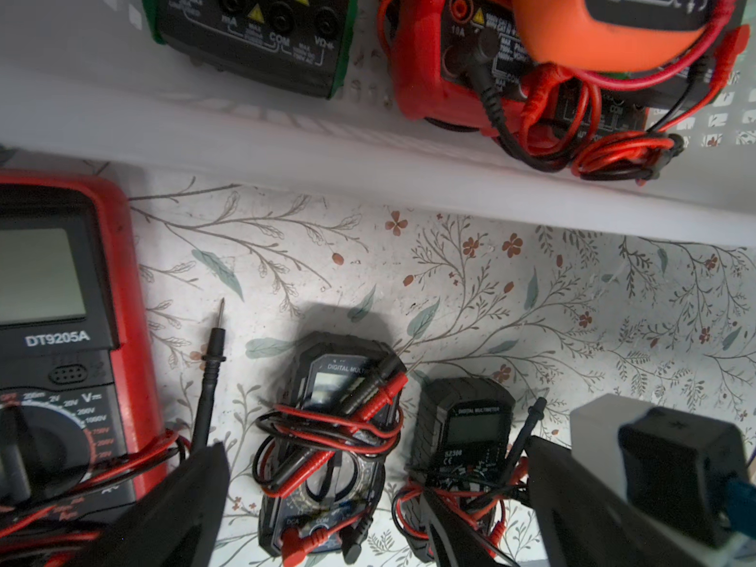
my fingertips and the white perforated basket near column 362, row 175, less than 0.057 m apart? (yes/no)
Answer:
No
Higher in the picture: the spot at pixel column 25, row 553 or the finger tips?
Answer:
The finger tips
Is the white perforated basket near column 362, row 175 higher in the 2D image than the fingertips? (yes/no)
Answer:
Yes
